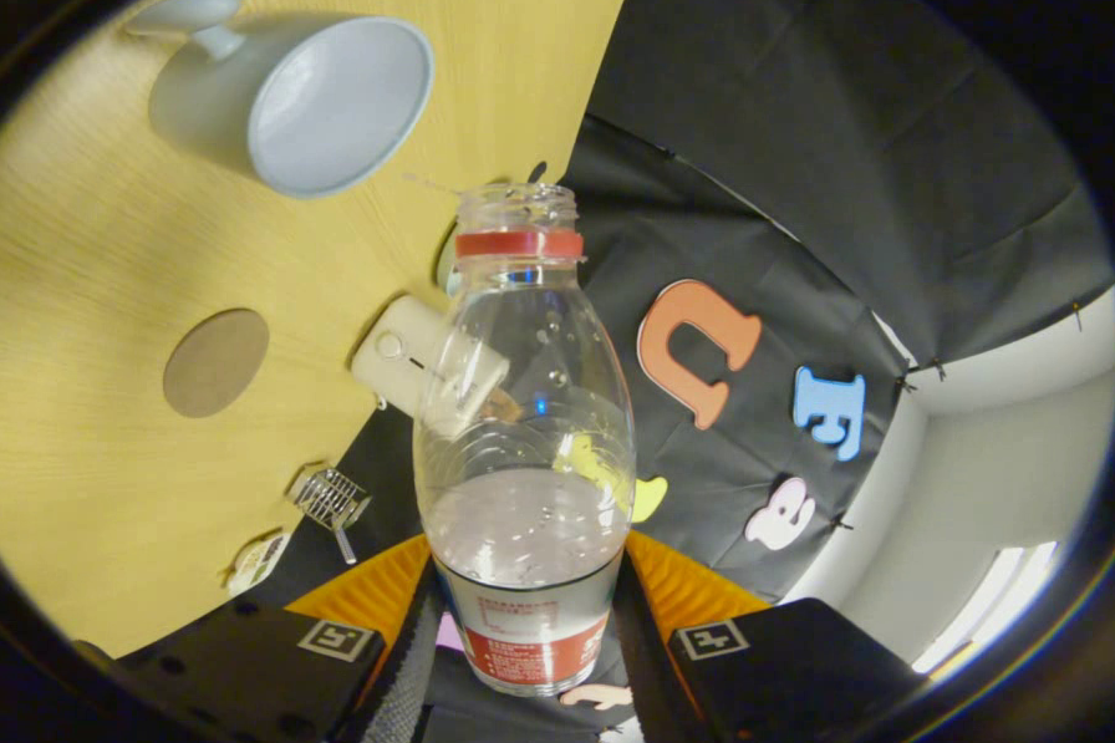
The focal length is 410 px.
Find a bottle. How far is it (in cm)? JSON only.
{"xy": [523, 416], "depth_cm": 9.3}
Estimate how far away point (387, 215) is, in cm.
37.9
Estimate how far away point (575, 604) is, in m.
0.097
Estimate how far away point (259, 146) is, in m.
0.067
